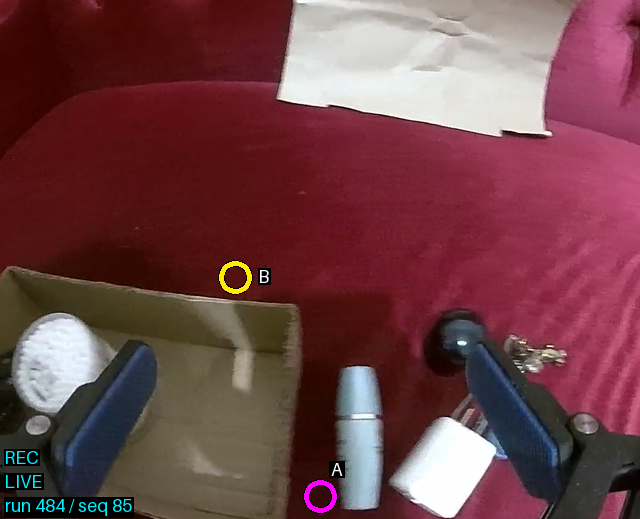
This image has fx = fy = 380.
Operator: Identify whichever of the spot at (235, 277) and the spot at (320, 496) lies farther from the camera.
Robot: The spot at (235, 277), I'd say.
